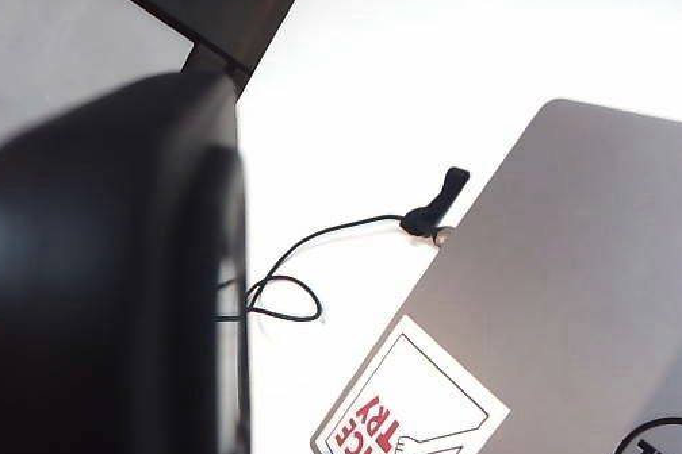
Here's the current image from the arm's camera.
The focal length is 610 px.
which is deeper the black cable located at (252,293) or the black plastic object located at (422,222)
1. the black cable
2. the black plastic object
1. the black cable

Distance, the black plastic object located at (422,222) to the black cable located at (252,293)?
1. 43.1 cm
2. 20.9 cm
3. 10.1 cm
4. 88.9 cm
2. 20.9 cm

